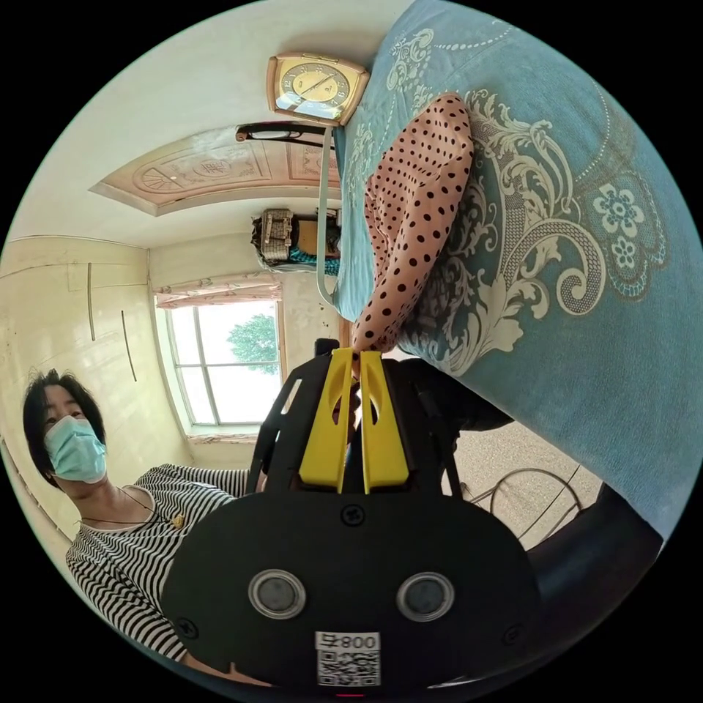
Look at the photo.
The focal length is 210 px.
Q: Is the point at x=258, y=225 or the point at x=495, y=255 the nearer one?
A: point at x=495, y=255
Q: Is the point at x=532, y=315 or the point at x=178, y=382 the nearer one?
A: point at x=532, y=315
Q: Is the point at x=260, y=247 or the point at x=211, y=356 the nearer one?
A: point at x=260, y=247
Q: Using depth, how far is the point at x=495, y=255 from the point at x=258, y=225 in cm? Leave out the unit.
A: 231
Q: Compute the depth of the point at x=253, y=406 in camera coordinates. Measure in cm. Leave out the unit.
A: 332
